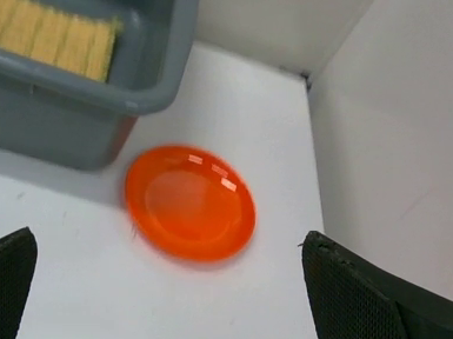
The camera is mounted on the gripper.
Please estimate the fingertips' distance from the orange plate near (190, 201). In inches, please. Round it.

It's 14 inches.

